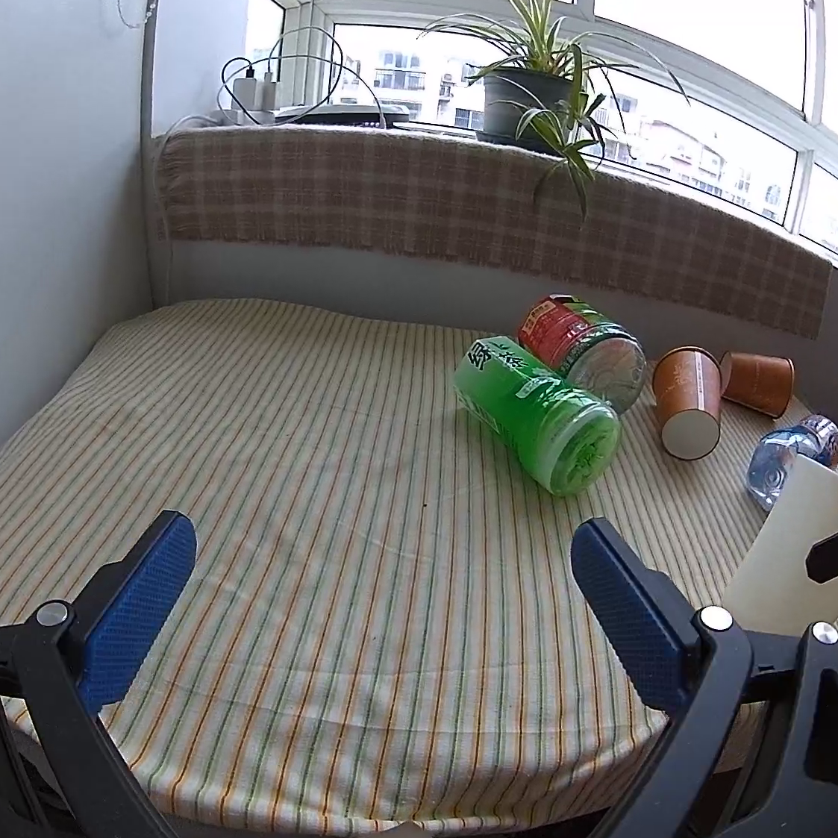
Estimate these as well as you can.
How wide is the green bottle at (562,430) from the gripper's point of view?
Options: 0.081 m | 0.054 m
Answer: 0.054 m
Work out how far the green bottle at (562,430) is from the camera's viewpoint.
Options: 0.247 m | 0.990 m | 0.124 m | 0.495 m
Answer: 0.247 m
